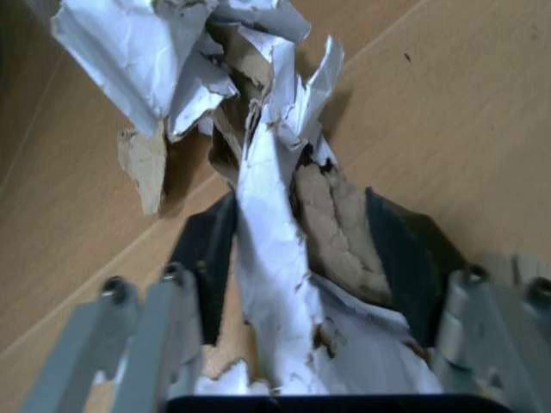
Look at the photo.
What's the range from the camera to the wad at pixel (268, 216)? 108 mm
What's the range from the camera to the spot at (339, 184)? 140 mm
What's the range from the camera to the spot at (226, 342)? 125 mm
